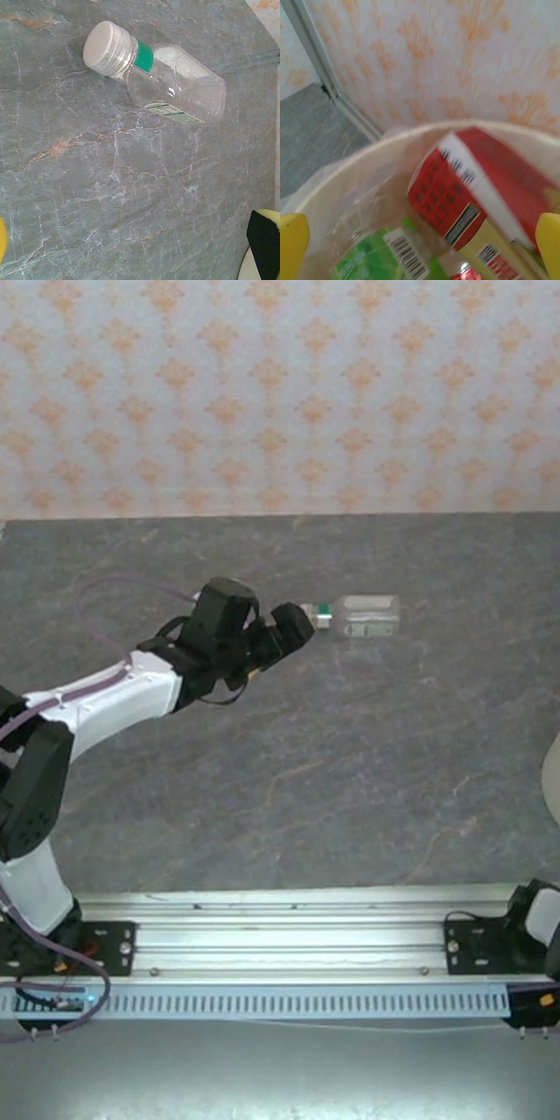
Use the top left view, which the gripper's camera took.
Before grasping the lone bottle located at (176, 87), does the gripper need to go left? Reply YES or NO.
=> NO
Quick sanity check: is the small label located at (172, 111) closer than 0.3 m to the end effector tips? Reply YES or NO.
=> YES
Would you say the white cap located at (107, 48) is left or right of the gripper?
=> left
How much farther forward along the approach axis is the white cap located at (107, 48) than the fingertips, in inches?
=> 4.9 in
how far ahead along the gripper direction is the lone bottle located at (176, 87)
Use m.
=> 0.148 m
